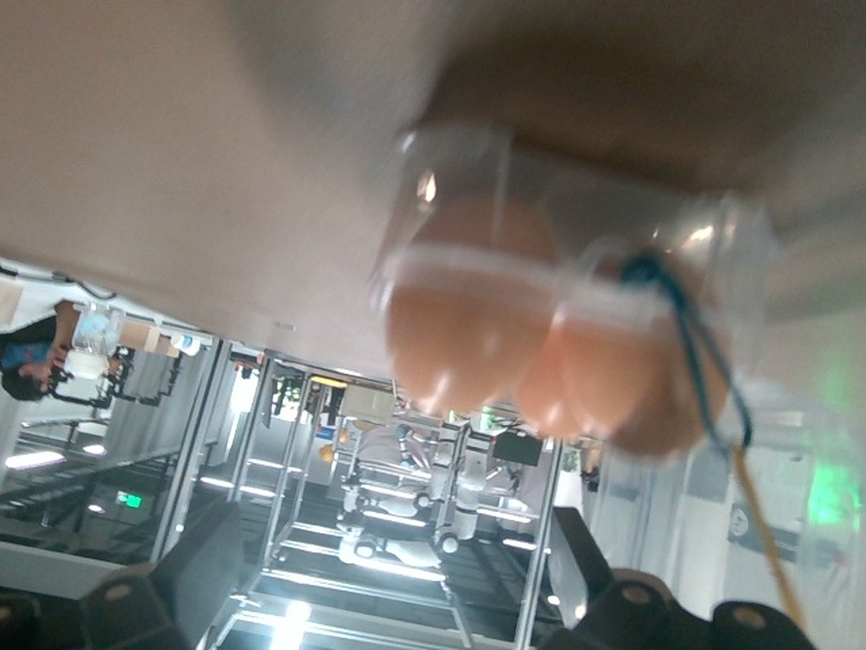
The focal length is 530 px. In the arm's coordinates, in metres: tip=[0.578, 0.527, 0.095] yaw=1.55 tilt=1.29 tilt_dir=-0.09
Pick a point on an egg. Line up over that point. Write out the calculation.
Egg: at (464, 331)
Going straight down, the gripper lands at: (467, 228)
Offset right in the image ≈ 0.006 m
Offset up in the image ≈ 0.034 m, ignoring height (the point only appears below the landing spot because of the viewpoint)
Image right, in the arm's axes = (cos(yaw), sin(yaw)) = (cos(1.55), sin(1.55)) = (0.021, 1.000)
Image up, in the arm's axes = (-sin(yaw), cos(yaw)) = (-1.000, 0.021)
Move = offset right × image right + offset up × image up = 0.006 × (0.021, 1.000) + 0.034 × (-1.000, 0.021) = (-0.034, 0.007) m
Goal = tip + move = (0.578, 0.527) + (-0.034, 0.007) = (0.544, 0.534) m
Length of the move = √((-0.034)² + 0.007²) = 0.035 m
Lined up to begin with (within 0.02 m)? 0.035 ≥ 0.02, so no
